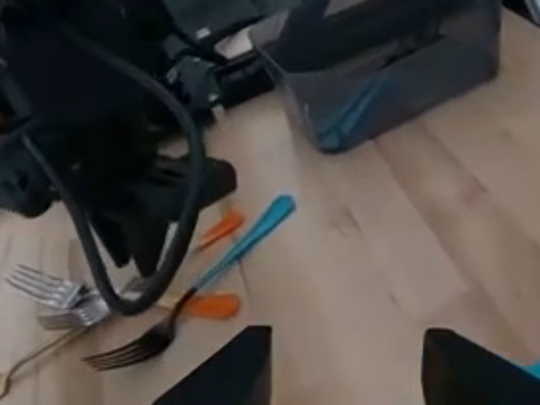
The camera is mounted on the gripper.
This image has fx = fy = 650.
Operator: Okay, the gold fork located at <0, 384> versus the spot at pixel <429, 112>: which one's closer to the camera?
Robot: The gold fork located at <0, 384>.
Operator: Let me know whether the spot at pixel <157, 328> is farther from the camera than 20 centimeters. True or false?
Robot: True.
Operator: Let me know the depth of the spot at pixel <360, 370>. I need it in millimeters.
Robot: 368 millimeters.
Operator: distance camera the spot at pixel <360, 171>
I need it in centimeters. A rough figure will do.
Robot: 52 centimeters.
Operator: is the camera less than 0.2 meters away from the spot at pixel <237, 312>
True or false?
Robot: False.
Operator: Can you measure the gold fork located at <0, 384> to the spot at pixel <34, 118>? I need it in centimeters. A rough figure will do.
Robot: 22 centimeters.
